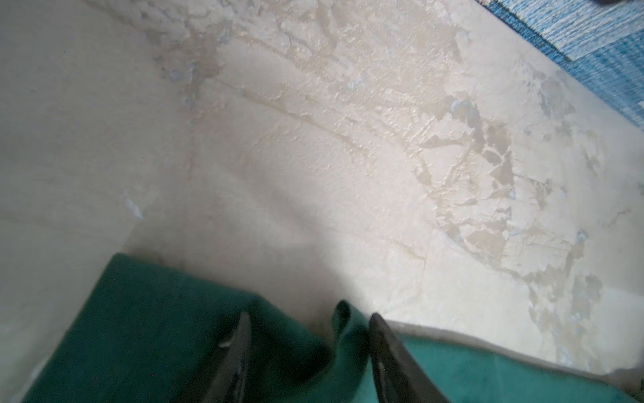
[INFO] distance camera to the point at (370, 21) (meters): 0.131
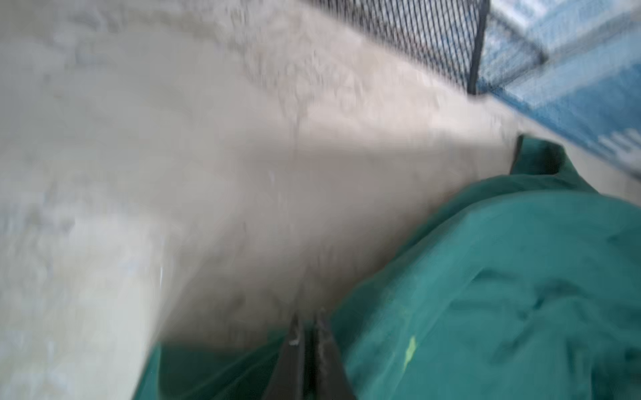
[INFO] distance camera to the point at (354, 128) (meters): 0.220
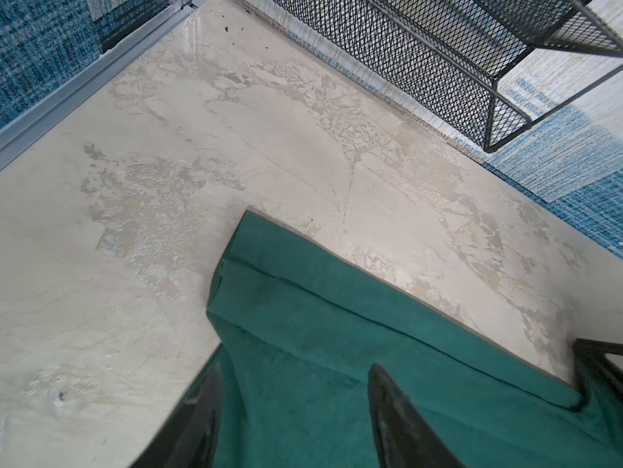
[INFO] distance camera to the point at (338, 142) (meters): 0.317
